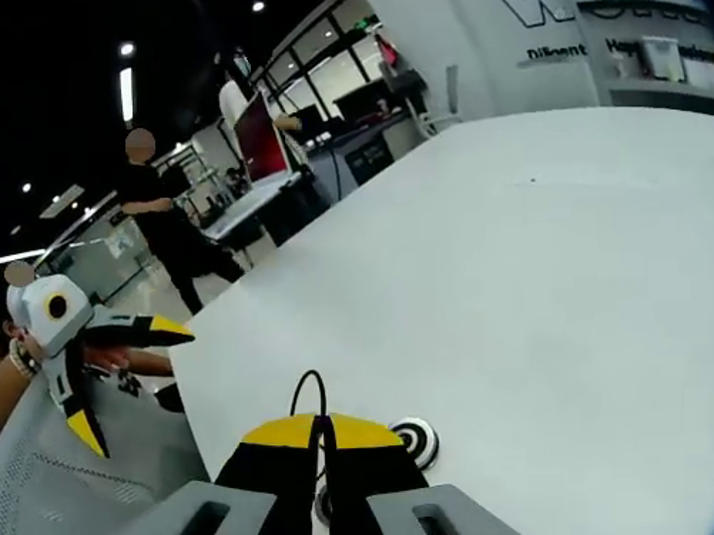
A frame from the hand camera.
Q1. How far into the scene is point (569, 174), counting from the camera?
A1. 39.4 centimeters.

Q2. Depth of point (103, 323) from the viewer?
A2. 21.9 centimeters.

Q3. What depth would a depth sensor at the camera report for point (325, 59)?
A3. 319.6 centimeters.

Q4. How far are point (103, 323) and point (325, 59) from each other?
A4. 405.4 centimeters.

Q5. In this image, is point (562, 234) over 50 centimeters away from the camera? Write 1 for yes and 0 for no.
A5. 0

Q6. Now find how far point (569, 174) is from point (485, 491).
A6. 47.5 centimeters.

